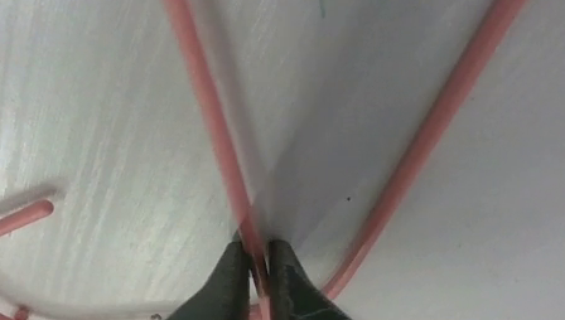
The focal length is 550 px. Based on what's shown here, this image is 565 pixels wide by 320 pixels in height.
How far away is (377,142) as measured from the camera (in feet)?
0.407

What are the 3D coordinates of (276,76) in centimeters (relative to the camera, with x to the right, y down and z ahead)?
(-0.1, -1.7, 11.3)

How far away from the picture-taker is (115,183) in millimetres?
131

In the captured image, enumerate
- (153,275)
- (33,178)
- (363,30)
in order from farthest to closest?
1. (153,275)
2. (33,178)
3. (363,30)

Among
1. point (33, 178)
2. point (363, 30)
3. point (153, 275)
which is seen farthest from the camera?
point (153, 275)

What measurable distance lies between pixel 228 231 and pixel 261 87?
0.149ft

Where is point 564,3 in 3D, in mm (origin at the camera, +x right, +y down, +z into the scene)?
(52, -29, 103)

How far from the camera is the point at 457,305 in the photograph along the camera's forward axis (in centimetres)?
16.5

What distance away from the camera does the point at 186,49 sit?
0.108m

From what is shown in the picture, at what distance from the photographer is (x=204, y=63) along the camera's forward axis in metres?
0.110

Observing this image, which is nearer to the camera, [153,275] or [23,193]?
[23,193]

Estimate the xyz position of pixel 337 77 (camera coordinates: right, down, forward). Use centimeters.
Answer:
(1.1, -1.7, 11.3)

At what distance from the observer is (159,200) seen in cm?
13.5

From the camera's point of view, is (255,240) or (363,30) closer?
(363,30)

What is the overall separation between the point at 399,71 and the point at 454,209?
4.5cm

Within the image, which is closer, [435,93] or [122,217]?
[435,93]

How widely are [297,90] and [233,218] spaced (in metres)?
0.041

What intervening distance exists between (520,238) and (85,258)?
0.119 m

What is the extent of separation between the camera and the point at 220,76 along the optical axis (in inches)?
4.44

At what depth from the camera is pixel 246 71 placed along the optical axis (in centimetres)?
11.2

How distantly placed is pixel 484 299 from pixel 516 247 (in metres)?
0.023

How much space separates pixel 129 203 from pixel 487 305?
0.110 m

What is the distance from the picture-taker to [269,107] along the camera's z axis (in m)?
0.118
